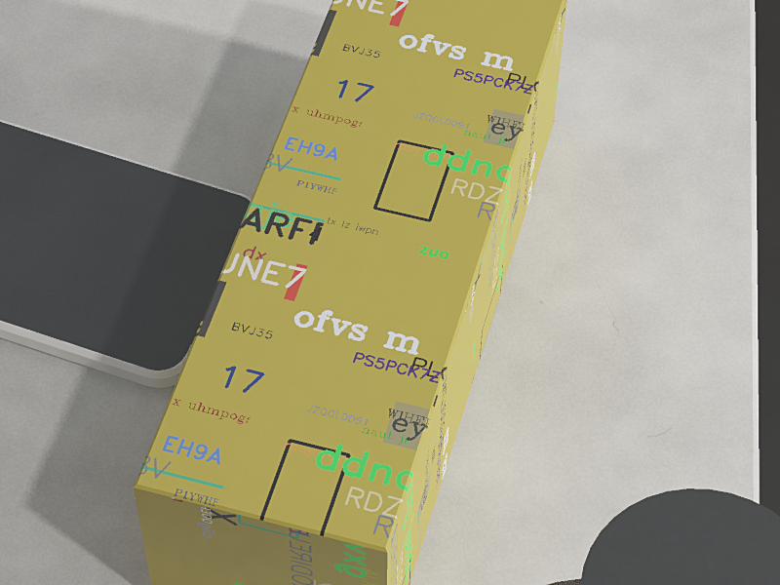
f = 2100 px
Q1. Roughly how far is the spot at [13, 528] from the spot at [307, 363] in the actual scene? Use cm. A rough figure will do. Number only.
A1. 11

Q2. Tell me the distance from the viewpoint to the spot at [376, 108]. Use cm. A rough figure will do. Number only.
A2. 62

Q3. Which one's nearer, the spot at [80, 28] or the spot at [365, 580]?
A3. spot at [365, 580]

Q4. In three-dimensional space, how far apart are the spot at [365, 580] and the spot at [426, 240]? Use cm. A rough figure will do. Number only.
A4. 10

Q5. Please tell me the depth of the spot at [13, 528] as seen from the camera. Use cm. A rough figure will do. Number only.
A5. 61

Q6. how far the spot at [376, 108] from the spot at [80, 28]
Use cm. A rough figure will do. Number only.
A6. 15

